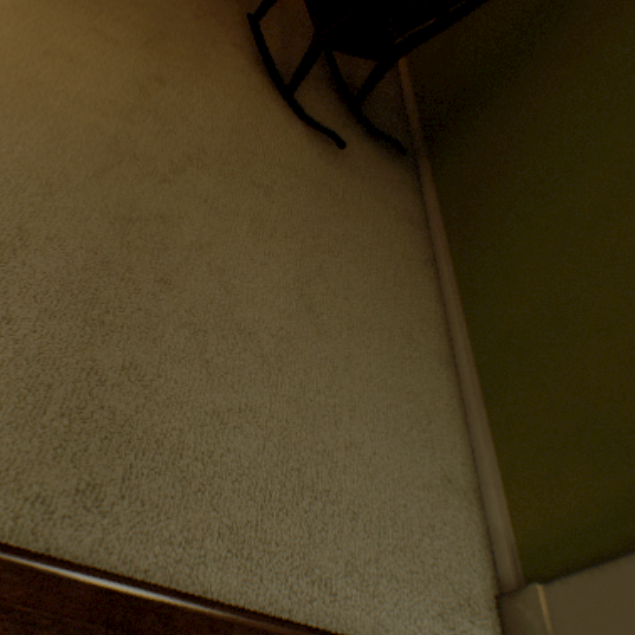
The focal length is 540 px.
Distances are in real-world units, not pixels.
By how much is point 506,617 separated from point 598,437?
497mm

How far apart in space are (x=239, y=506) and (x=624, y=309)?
1087 millimetres

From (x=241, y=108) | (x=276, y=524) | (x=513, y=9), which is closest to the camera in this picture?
(x=276, y=524)

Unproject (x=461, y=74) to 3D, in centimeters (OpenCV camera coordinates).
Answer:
(75, -130, 289)

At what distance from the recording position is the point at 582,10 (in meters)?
2.11

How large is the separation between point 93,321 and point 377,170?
1776mm

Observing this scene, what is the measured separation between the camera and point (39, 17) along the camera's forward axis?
6.75ft

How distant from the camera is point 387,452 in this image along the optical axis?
1.59 metres

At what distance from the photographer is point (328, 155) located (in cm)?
254

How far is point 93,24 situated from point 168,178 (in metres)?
1.02

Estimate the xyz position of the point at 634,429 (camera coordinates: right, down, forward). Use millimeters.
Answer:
(715, 249, 1334)

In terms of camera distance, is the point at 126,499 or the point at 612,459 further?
the point at 612,459

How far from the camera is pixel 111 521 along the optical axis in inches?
42.7

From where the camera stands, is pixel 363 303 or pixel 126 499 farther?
pixel 363 303

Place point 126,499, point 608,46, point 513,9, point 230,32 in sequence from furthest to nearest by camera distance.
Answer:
point 230,32
point 513,9
point 608,46
point 126,499

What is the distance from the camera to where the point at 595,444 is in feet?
4.62

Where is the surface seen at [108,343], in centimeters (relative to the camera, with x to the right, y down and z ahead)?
(-54, 6, 132)

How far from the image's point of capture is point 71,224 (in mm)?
1491

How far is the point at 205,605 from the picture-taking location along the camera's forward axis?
3.56 ft

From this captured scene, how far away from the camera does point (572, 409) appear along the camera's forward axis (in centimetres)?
150

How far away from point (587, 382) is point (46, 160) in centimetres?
169

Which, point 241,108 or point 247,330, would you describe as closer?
point 247,330

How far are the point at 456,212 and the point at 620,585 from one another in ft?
5.14
